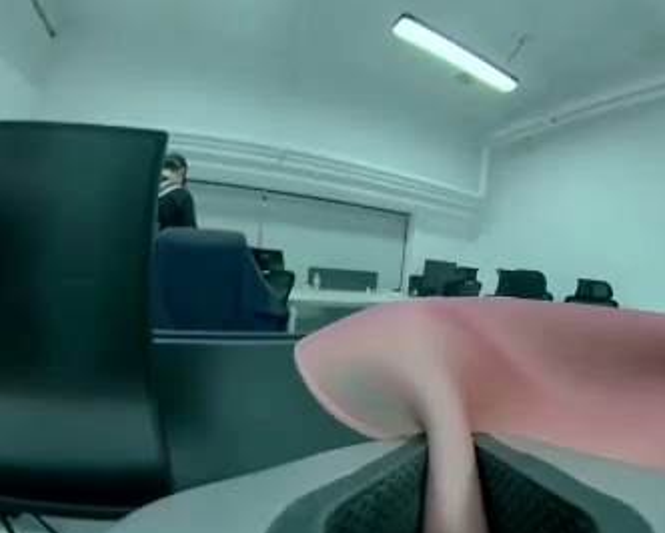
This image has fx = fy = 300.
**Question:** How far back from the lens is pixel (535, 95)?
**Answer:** about 276cm

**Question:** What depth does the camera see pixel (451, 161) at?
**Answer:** about 362cm

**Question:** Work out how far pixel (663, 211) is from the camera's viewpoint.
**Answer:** about 146cm

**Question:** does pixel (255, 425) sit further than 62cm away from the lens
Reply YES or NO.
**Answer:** NO

